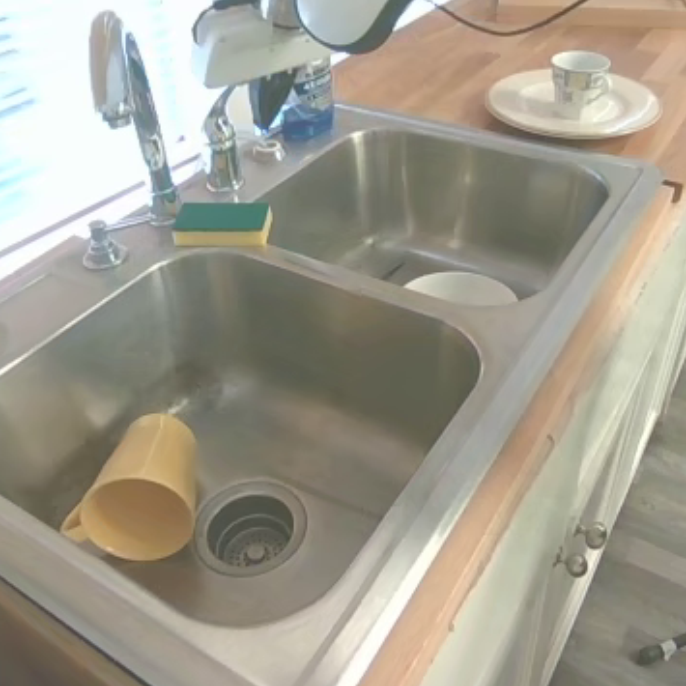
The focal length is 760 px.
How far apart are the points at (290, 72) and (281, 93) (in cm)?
2.9
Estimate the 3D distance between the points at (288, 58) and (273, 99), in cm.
6.1
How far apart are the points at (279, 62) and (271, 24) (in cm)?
5.6
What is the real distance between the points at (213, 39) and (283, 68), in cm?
10.7
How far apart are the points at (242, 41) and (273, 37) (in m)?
0.037
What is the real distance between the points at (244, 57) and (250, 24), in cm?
3.8
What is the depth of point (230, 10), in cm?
73.4
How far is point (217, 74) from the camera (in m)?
0.766
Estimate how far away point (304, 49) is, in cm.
81.6
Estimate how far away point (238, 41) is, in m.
0.753
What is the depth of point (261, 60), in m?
0.790
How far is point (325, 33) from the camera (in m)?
0.626
